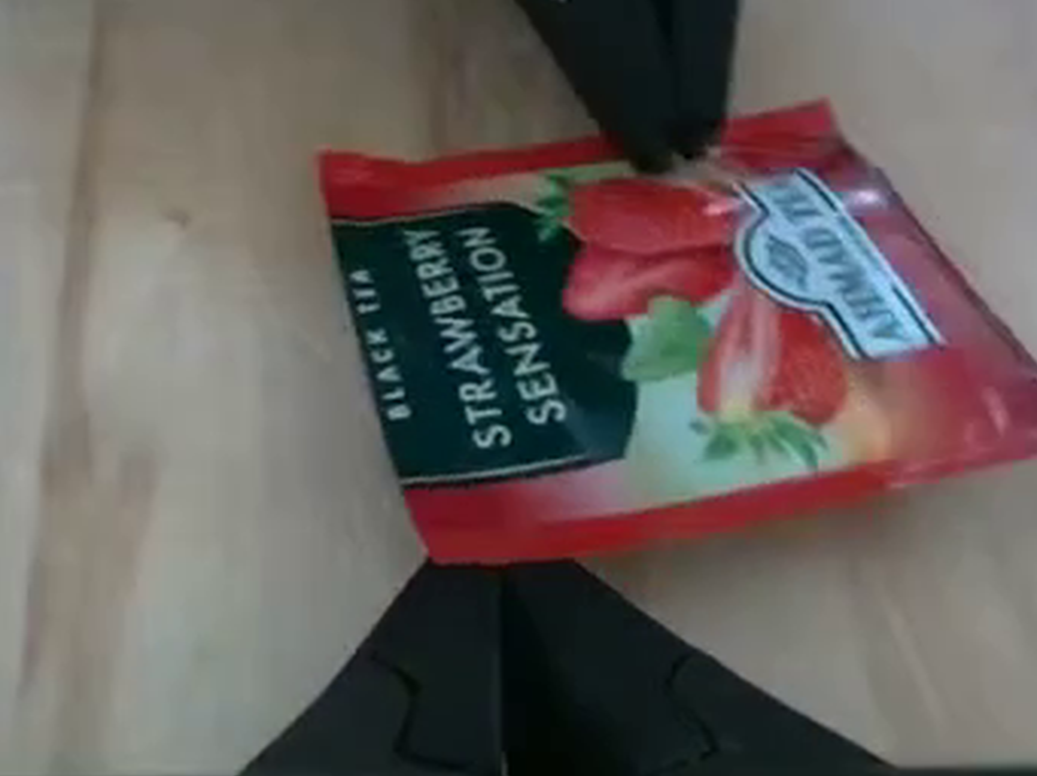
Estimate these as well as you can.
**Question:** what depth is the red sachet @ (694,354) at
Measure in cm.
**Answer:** 11.1

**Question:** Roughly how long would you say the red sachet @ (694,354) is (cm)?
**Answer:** 7.1

